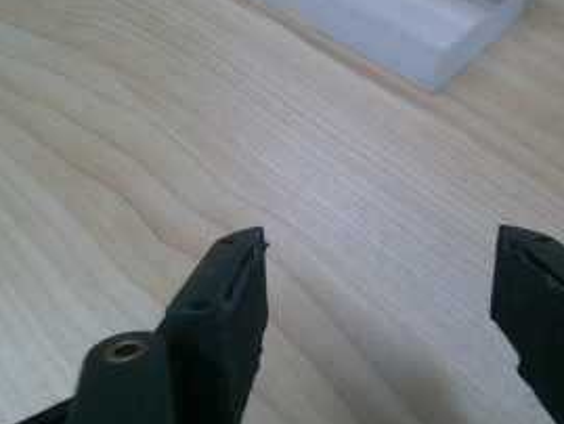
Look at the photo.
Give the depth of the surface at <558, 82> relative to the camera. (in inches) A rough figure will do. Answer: Its depth is about 7 in.
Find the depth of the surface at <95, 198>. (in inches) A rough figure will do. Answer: About 7 in from the camera.
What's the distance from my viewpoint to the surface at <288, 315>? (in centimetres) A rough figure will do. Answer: It's about 14 cm away.
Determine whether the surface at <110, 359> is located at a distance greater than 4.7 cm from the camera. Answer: yes
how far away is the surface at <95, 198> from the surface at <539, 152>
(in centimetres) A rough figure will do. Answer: Just about 16 cm.
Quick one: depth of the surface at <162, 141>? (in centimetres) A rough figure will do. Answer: It's about 18 cm away.
